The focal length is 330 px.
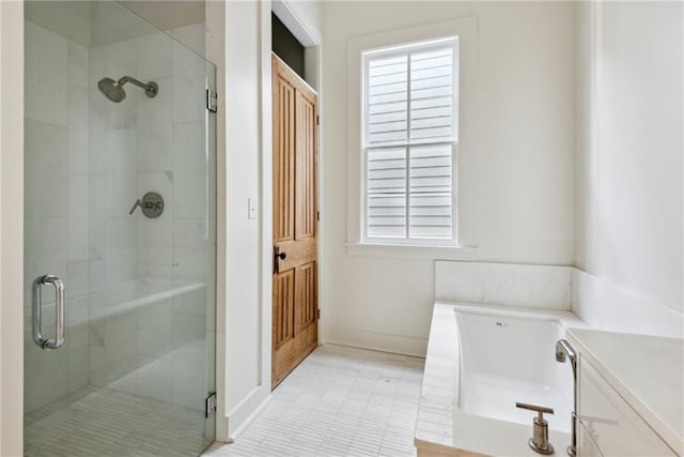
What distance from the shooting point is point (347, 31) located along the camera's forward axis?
2.76 metres

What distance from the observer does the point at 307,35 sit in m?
2.59

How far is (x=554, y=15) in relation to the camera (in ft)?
7.48

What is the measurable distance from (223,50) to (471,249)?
2074 mm

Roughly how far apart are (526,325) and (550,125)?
1.40 metres

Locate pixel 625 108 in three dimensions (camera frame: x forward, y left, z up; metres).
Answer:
(1.61, -1.40, 0.59)

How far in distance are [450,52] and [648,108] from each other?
150 cm

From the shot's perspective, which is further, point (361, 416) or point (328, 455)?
point (361, 416)

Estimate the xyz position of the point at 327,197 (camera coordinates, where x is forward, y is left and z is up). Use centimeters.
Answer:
(286, 13, 27)

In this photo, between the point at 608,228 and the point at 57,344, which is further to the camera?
the point at 608,228

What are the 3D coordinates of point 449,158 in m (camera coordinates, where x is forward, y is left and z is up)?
(2.57, -0.84, 0.54)

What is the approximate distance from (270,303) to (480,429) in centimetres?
133

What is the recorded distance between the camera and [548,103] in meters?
2.32

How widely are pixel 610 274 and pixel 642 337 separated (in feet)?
4.34

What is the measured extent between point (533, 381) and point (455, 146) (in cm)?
170

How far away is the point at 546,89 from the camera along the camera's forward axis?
2316 mm

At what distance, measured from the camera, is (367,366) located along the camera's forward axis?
2.44 m

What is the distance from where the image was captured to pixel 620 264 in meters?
1.67

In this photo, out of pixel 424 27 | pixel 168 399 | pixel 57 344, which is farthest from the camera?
pixel 424 27

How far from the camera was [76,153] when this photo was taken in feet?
4.17

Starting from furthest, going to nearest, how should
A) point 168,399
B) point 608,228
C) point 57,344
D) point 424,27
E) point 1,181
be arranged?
1. point 424,27
2. point 608,228
3. point 168,399
4. point 57,344
5. point 1,181

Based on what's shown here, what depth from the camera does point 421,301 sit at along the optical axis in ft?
8.60

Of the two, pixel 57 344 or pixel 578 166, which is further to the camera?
pixel 578 166
